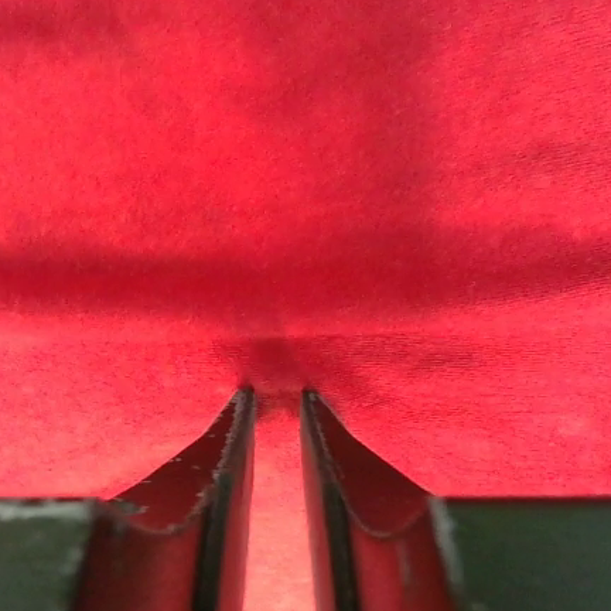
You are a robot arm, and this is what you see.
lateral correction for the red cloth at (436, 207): right
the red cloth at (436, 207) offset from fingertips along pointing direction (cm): 1.6
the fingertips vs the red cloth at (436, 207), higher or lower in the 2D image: lower
